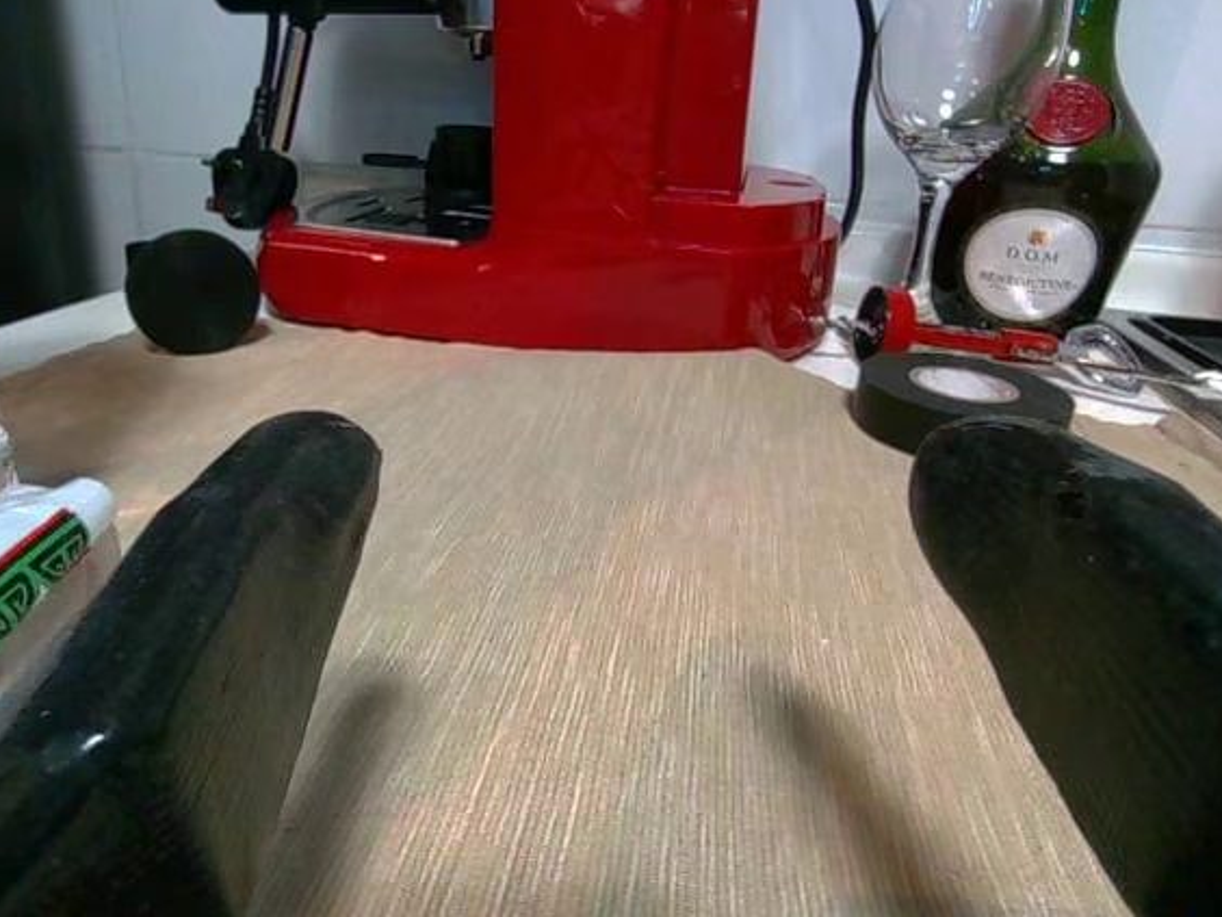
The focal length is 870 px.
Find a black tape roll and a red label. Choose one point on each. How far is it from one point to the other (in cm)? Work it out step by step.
Black tape roll: at (911, 395), depth ≈ 28.4 cm
Red label: at (1075, 115), depth ≈ 37.8 cm
Difference in the image plane ≈ 16.5 cm
Depth difference = 37.8 - 28.4 = 9.4 cm
Total distance = √(difference in the image plane² + depth difference²) = √(16.5² + 9.4²) = 19.0 cm
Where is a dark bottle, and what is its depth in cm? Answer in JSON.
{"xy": [1036, 233], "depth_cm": 38.5}
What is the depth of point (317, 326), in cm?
37.9
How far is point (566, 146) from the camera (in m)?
0.337
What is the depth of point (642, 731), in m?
0.154
